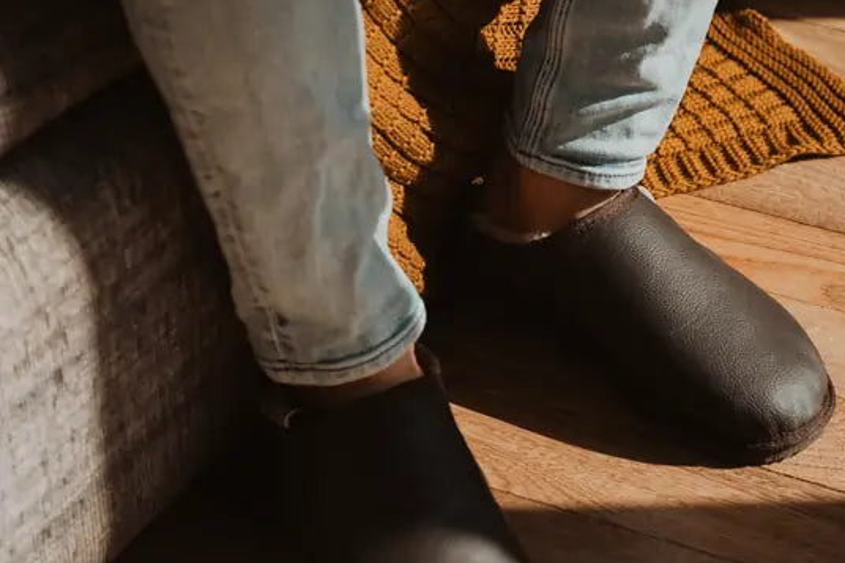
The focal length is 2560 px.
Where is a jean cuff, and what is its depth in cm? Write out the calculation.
Pixel: (353, 360)
Endpoints: (275, 382), (424, 328)
Apparent size = sqrt((424 - 275)^2 + (382 - 328)^2) = 158 px
Physical size ≈ 12.5 cm
Distance = focal length * physical size / apparent size = 2560 * 12.5 / 158 = 202.5 cm
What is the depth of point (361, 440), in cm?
203.6
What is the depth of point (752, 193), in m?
2.676
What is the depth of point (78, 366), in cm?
193.1
